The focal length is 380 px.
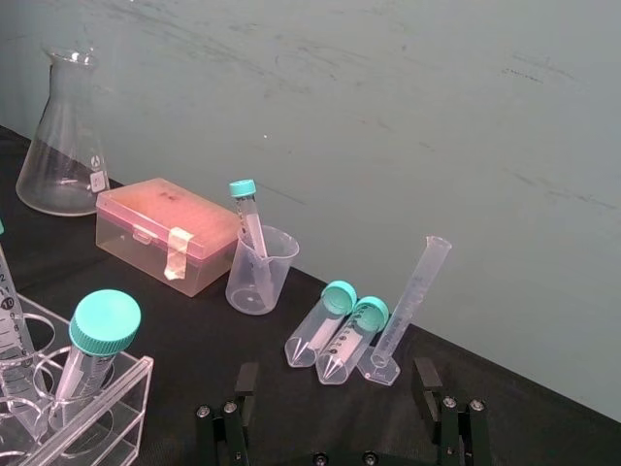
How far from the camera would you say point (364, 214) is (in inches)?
26.24

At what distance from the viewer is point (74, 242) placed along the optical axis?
0.361 meters

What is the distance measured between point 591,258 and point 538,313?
0.116 m

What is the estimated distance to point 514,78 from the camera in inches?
20.61

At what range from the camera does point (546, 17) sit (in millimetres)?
490

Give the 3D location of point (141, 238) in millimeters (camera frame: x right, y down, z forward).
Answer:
(-151, -1, 331)

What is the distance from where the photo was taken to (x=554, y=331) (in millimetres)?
616

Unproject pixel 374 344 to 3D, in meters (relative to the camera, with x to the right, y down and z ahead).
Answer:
(0.057, 0.101, 0.367)

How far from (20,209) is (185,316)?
216mm

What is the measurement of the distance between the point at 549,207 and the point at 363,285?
1.074ft

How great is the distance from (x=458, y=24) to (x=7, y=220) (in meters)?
0.591

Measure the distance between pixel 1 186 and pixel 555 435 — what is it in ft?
1.955

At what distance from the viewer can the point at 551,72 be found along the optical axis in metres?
0.506

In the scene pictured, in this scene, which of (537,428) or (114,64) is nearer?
(537,428)

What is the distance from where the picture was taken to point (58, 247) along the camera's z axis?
1.141ft

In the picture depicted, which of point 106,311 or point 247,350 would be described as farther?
point 247,350

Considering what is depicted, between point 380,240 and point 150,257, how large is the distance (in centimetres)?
42.2

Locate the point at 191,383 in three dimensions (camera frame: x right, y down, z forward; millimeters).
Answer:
(-86, 102, 268)

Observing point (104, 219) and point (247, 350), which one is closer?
point (247, 350)

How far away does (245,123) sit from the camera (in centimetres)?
69.6

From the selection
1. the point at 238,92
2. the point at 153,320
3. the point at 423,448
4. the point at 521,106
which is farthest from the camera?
the point at 238,92

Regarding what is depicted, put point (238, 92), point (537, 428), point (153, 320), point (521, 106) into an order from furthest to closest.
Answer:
point (238, 92) > point (521, 106) > point (537, 428) > point (153, 320)

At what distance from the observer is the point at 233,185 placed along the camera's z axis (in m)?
0.325
